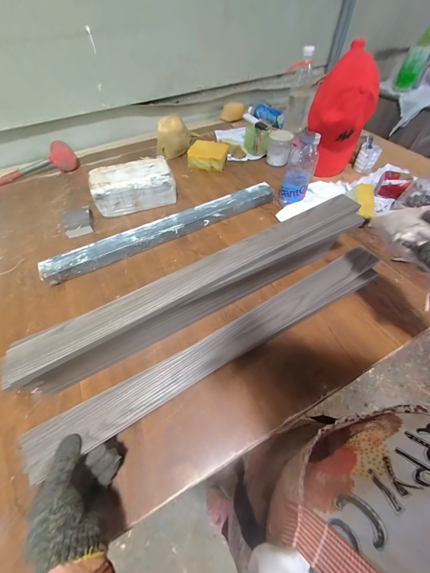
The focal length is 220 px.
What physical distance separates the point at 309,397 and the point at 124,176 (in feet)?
2.327

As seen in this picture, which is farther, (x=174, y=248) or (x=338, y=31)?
(x=338, y=31)

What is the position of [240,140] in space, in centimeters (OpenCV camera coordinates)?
(11.5, -66.3, 102.1)

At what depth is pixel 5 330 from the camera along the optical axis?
1.587ft

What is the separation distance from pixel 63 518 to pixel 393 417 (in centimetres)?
36.0

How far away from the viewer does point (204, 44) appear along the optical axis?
1.056m

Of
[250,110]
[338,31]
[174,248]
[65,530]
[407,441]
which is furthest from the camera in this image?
[338,31]

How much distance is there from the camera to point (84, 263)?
21.33 inches

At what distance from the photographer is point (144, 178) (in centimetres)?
63.0

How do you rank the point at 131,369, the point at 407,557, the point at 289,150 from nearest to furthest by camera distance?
the point at 407,557, the point at 131,369, the point at 289,150

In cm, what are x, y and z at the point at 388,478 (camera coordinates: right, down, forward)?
(14.2, 15.7, 18.4)

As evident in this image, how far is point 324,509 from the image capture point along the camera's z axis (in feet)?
0.584

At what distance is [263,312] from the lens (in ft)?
1.289

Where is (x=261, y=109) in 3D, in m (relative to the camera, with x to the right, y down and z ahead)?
(0.218, -0.823, 1.044)

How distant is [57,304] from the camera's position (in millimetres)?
515

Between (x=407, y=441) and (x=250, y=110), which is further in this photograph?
(x=250, y=110)

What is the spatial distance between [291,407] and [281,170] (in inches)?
32.02

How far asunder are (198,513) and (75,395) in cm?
93.2

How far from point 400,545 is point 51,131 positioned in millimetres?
1349

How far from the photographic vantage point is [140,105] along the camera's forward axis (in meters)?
0.997

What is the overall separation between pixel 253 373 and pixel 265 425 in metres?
0.080

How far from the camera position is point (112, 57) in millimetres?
871

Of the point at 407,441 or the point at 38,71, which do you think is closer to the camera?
the point at 407,441
